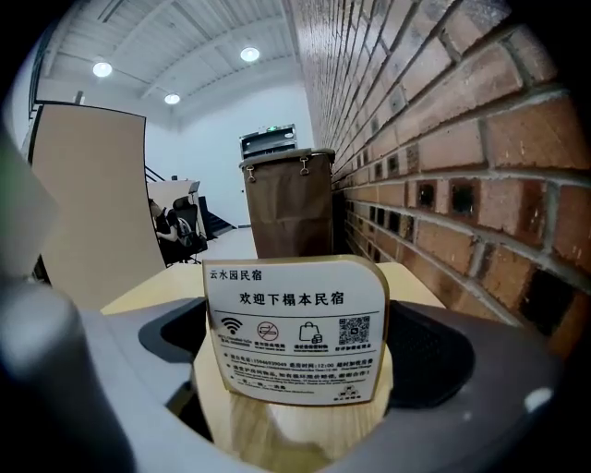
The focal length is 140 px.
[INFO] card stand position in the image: <294, 328>
